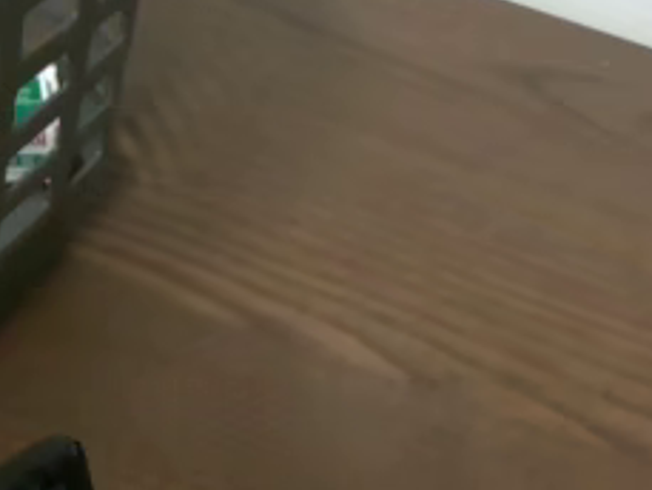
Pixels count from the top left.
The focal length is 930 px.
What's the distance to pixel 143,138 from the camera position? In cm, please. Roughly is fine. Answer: Estimated at 41 cm.
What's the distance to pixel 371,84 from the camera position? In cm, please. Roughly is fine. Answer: Estimated at 47 cm.
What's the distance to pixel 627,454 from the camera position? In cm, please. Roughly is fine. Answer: Estimated at 32 cm.
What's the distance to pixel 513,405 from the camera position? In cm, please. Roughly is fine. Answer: Estimated at 33 cm.
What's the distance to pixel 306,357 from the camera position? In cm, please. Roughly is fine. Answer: Estimated at 33 cm.
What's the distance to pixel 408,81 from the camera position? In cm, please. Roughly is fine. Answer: Estimated at 48 cm.
